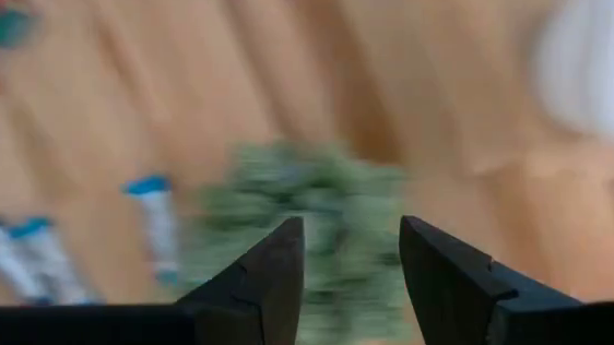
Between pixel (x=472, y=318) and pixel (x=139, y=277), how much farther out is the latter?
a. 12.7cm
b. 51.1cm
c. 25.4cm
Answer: c
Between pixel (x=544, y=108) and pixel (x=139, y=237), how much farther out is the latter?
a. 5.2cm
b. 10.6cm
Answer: a
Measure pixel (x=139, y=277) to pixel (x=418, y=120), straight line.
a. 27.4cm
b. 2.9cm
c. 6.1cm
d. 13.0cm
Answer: a
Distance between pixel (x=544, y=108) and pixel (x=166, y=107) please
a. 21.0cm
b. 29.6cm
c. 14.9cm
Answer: b
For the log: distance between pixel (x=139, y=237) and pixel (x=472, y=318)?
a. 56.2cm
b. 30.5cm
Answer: b
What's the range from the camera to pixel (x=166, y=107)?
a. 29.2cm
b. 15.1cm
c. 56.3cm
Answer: a
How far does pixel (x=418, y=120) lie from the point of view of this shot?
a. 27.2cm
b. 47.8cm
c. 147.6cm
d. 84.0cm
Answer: a
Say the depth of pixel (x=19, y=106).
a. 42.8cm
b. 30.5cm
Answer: b
